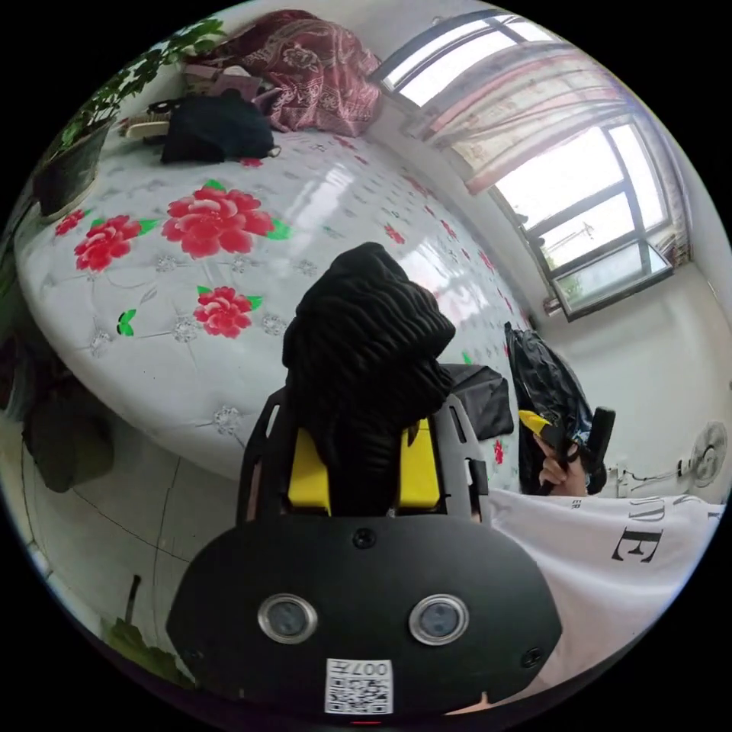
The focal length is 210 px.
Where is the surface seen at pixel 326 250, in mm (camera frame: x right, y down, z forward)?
(-81, -233, 370)

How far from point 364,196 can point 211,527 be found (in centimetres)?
84.2

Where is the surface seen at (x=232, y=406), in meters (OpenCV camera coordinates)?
(-0.148, 0.037, 0.203)

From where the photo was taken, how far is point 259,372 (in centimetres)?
23.6

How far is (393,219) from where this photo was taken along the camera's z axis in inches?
23.88

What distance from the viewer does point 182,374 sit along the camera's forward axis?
17.7 cm

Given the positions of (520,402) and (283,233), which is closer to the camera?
(283,233)

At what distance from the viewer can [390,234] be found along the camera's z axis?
0.555m

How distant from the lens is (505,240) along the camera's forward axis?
55.09 inches

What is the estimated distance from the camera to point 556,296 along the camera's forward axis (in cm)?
163.8

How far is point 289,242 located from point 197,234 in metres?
0.157

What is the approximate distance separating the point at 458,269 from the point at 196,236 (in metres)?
0.911

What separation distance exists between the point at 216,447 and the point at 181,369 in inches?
3.62

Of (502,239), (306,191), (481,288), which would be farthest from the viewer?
(502,239)

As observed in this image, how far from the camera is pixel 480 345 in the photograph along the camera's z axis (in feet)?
2.212

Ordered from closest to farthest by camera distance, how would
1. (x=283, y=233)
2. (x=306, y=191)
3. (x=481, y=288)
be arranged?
1. (x=283, y=233)
2. (x=306, y=191)
3. (x=481, y=288)

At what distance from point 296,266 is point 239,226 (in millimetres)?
126

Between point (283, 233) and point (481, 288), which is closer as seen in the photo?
point (283, 233)

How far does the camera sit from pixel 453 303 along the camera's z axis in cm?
64.5

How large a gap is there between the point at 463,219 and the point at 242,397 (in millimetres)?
1884

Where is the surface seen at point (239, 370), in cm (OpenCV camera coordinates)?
(-14.8, -0.1, 22.1)

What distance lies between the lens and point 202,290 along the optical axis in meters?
0.214

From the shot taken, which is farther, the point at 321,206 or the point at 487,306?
the point at 487,306
